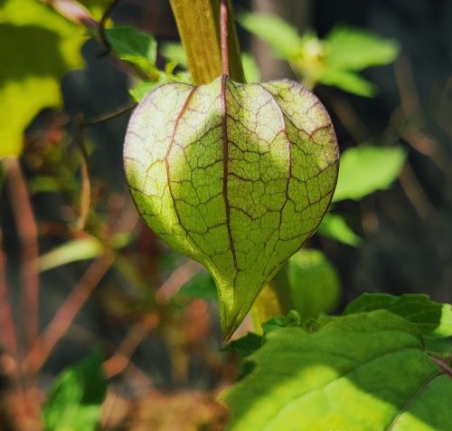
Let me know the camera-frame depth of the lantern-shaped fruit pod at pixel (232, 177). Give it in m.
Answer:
Approximately 0.133 meters.
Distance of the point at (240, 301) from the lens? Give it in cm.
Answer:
Approximately 13.7 centimeters.
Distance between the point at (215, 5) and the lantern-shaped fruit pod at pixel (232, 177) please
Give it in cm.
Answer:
Approximately 2.7 centimeters.
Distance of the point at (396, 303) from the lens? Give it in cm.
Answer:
Approximately 14.8 centimeters.
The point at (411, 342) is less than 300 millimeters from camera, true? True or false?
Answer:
True.
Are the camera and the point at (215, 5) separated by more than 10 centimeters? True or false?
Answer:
True.
